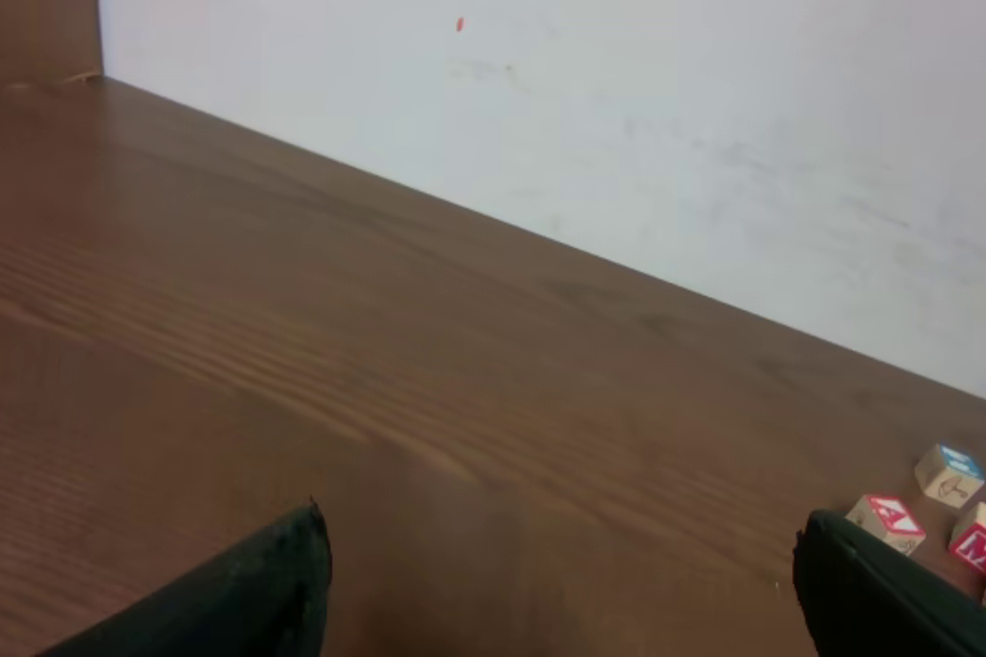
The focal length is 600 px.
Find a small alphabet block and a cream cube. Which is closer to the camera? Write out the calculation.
Small alphabet block: pixel (882, 517), depth ≈ 35.5 cm
Cream cube: pixel (948, 473), depth ≈ 43.2 cm
Comparison: 35.5 < 43.2
Closer: small alphabet block
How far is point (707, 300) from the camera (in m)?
0.617
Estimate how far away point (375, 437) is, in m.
0.326
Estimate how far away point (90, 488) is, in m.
0.251
